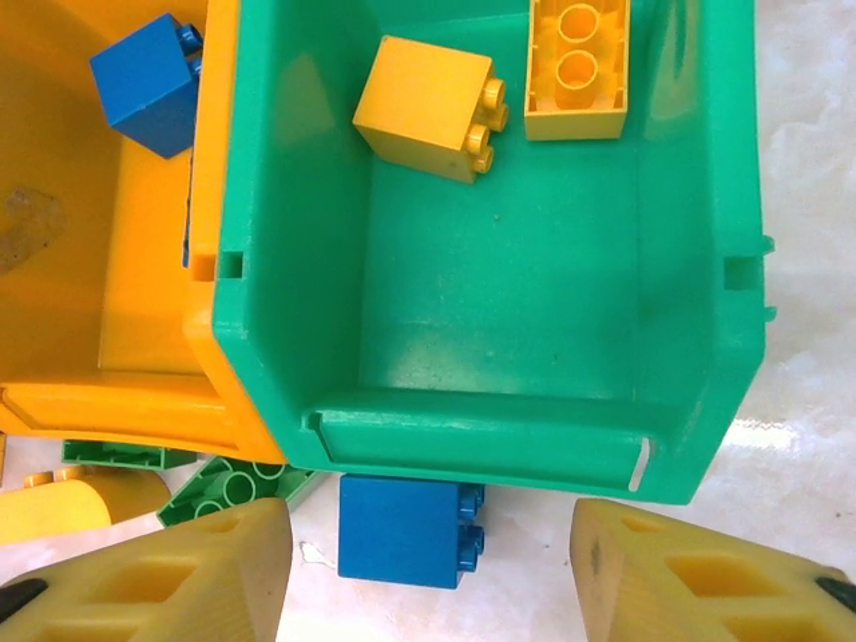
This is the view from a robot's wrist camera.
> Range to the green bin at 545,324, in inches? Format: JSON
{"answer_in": 7}
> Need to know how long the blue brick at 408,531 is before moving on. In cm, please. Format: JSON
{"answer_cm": 5}
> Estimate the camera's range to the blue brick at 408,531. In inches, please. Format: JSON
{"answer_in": 6}
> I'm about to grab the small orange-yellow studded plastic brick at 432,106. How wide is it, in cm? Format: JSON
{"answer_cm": 5}
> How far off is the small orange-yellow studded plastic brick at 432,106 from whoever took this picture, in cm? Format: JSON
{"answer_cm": 17}
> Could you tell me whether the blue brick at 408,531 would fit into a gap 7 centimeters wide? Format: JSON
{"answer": true}
